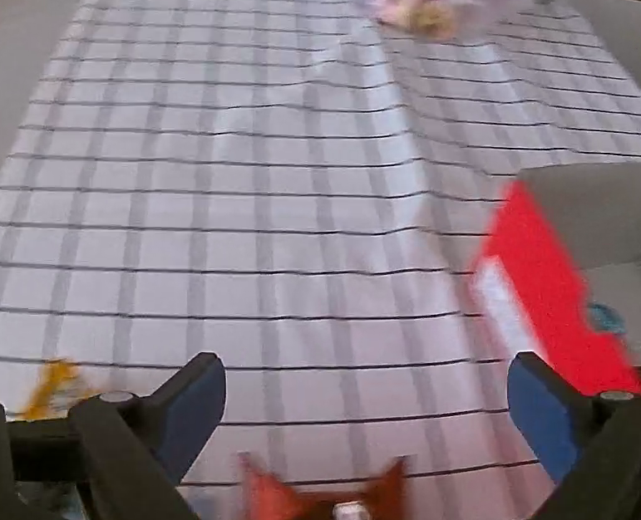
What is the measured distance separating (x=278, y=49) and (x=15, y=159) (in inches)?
11.56

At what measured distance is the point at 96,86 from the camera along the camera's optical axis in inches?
21.28

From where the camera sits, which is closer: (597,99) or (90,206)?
(90,206)

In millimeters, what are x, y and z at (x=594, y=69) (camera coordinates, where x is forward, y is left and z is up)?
(694, -339, 235)

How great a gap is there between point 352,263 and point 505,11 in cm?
40.1

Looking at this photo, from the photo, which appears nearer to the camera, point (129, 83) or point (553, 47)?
point (129, 83)

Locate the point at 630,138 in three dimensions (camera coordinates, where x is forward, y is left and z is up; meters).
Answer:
(0.602, -0.333, 0.128)

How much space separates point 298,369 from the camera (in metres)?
0.381

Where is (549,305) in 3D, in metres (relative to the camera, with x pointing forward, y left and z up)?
(0.340, -0.130, -0.027)

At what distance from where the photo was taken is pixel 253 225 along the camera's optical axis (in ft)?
1.492

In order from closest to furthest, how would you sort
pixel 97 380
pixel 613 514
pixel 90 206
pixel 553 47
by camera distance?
1. pixel 613 514
2. pixel 97 380
3. pixel 90 206
4. pixel 553 47

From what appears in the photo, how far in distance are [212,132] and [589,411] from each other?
46.2 cm

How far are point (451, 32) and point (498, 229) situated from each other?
0.371 meters

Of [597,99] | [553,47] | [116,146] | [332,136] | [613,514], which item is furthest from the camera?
[553,47]

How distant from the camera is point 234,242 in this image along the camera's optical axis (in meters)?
0.441

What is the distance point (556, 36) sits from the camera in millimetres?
737

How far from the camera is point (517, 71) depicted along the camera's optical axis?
2.138 feet

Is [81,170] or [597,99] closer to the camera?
[81,170]

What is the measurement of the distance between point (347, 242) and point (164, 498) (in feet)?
1.266

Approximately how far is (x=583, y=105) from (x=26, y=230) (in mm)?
567

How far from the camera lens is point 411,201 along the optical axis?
483mm

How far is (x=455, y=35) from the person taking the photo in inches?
26.51

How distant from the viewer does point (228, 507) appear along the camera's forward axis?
0.317 metres
